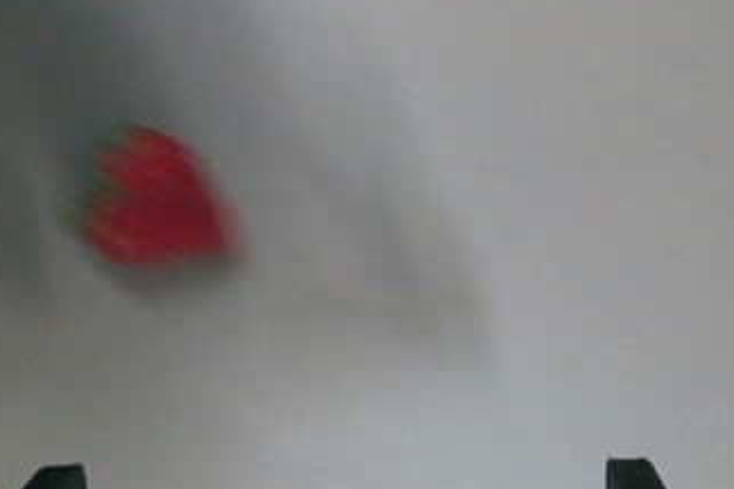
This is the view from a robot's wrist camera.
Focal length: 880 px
depth of the strawberry
(Unit: centimetres) Reply in plain English. -> Estimated at 20.8 centimeters.
For a two-finger grasp, how wide is the strawberry, in centimetres? Reply in plain English. -> 3.0 centimeters, roughly.
